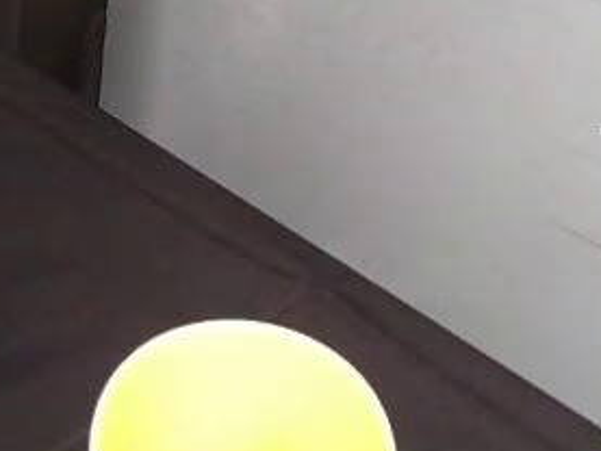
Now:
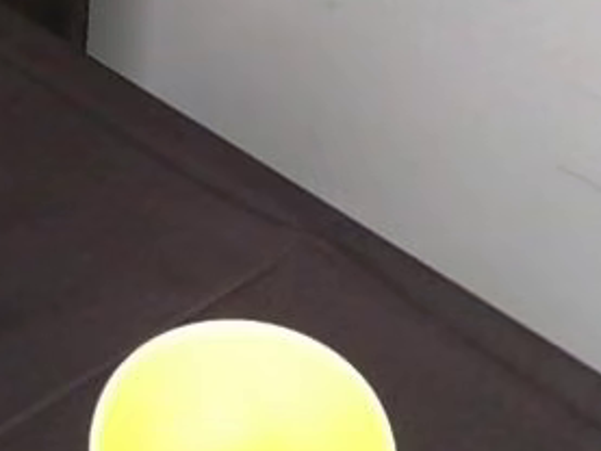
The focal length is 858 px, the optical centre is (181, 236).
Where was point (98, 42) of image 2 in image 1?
[110, 96]
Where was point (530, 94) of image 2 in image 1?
[521, 150]
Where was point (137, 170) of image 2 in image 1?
[153, 222]
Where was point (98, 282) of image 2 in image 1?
[119, 329]
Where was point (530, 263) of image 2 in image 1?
[522, 310]
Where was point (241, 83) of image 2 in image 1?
[247, 134]
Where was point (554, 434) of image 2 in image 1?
out of view
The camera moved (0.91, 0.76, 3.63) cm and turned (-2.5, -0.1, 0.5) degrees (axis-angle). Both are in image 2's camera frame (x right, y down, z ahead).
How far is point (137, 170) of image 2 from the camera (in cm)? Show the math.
Match in image 1: (153, 222)
Lens distortion: small
With the camera's turn undone = (153, 222) rotated by (2.5, 0.1, -0.5) degrees = (154, 185)
Shift in x = 154 - 137 = 17 px
Pixels from centre = 154 - 181 = -27 px
Depth = (focal length * move right - pixels from centre * move ahead) / shift = (858 * 0.91 - (-27) * 3.63) / 17 = (780.78 - (-98.01)) / 17 = 878.79 / 17 = 51.7 cm
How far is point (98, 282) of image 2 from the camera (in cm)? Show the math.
Match in image 1: (119, 329)
Lens distortion: small
With the camera's turn undone = (119, 329) rotated by (2.5, 0.1, -0.5) degrees = (121, 292)
Shift in x = 121 - 98 = 23 px
Pixels from centre = 121 - 181 = -60 px
Depth = (focal length * move right - pixels from centre * move ahead) / shift = (858 * 0.91 - (-60) * 3.63) / 23 = (780.78 - (-217.8)) / 23 = 998.58 / 23 = 43.4 cm
